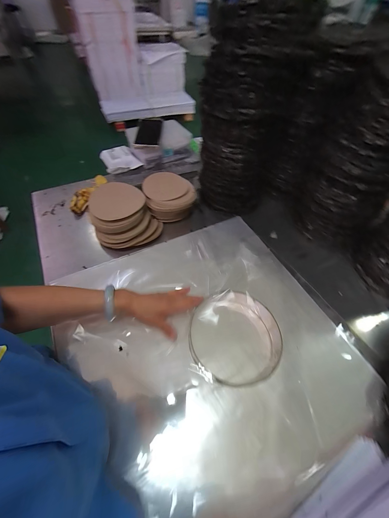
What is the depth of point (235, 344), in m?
0.393
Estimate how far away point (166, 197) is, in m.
0.616
